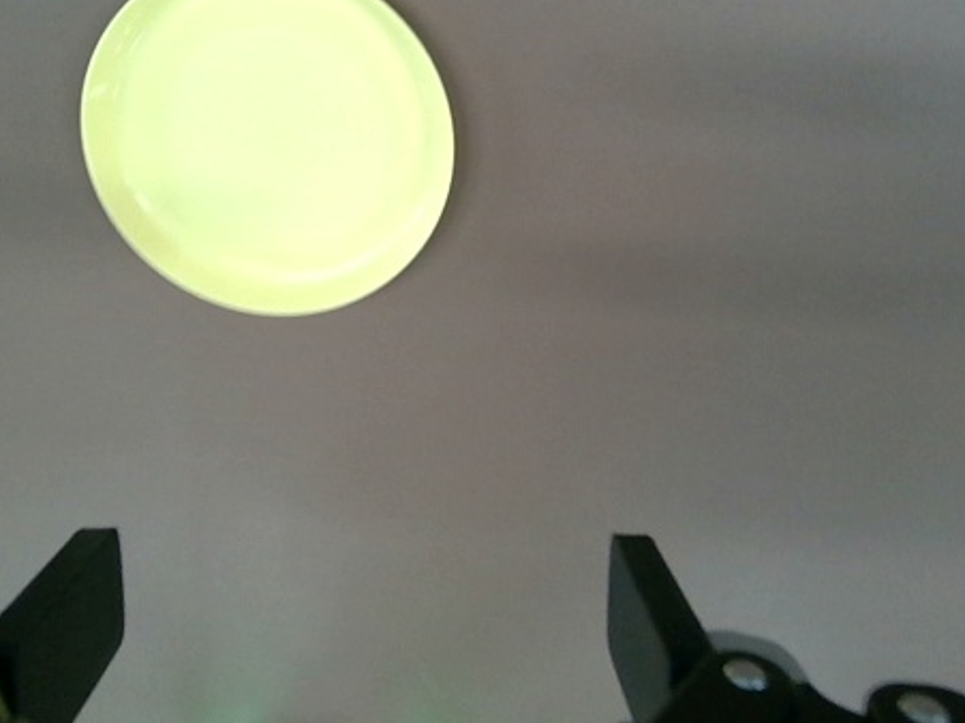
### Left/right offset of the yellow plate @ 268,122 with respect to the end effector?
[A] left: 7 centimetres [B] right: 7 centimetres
A

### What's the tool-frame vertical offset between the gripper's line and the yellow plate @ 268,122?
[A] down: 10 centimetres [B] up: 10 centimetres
B

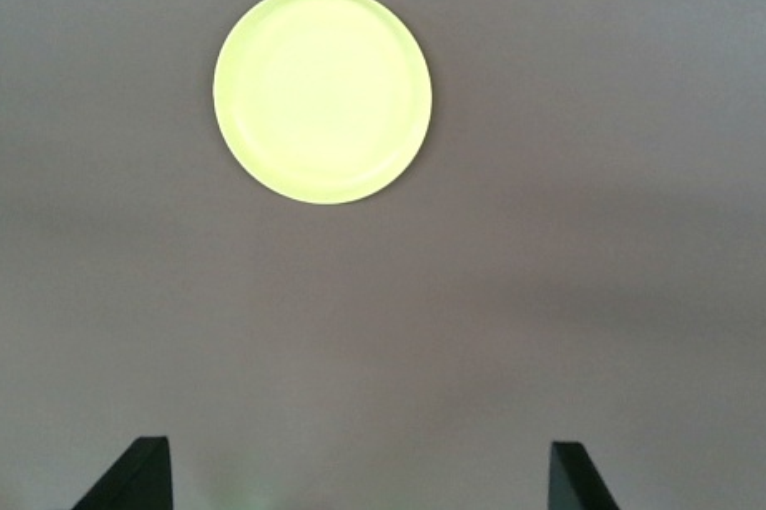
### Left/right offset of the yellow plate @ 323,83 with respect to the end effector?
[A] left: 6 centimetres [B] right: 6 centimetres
A

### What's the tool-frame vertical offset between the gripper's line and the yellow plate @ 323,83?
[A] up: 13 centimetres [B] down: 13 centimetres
A

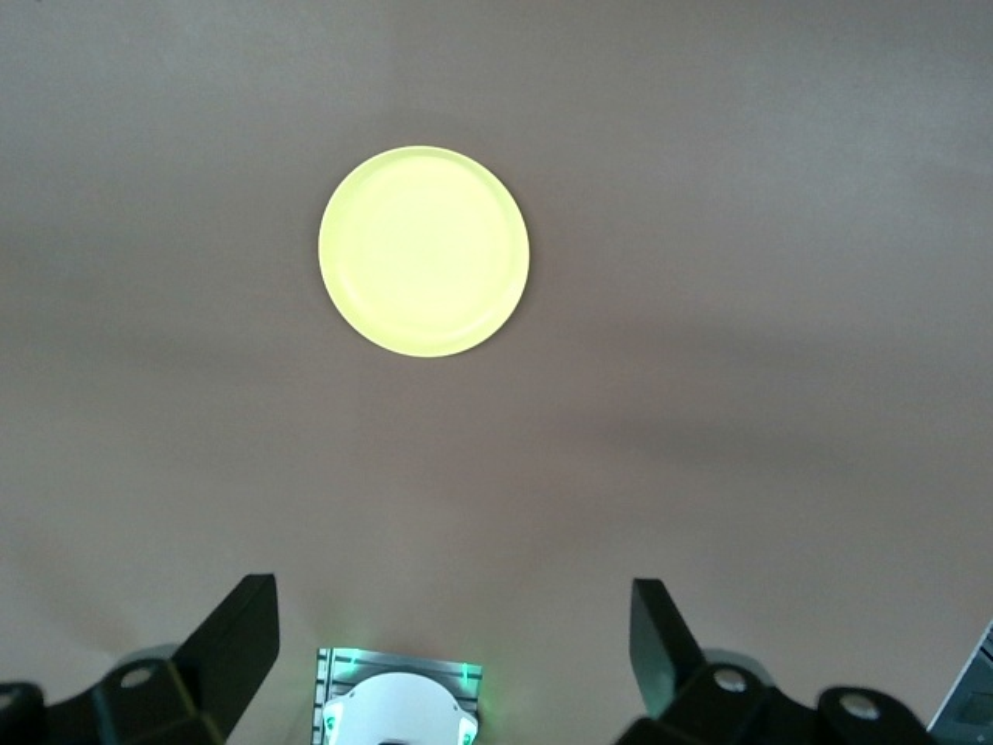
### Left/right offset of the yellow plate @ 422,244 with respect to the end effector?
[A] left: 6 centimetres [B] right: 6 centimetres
A

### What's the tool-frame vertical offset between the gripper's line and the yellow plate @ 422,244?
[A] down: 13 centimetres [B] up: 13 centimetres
B

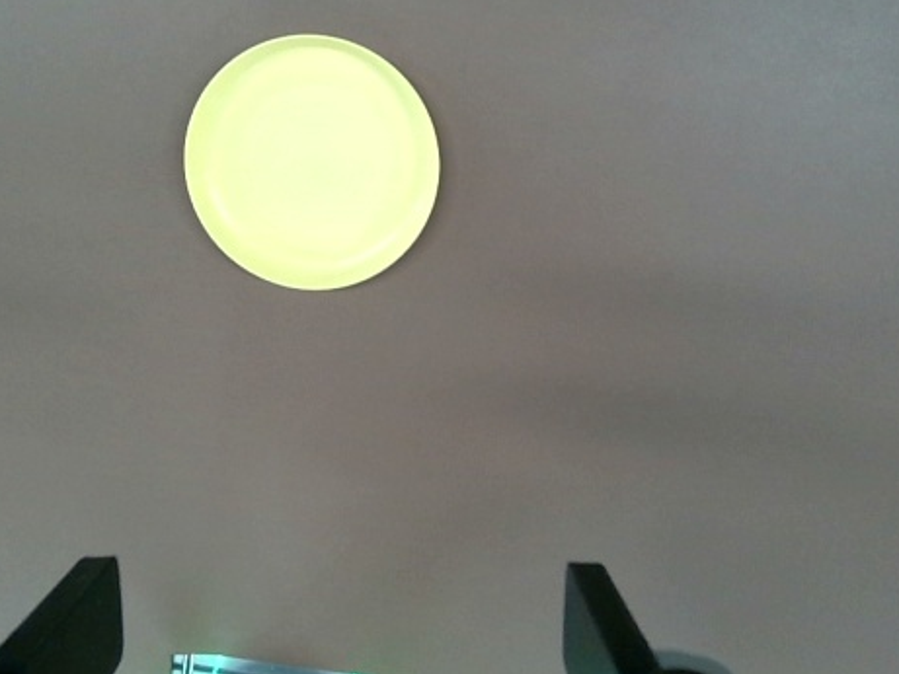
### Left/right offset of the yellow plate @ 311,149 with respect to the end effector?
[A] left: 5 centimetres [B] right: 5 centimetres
A

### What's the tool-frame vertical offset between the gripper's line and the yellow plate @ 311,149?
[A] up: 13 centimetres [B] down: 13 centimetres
A

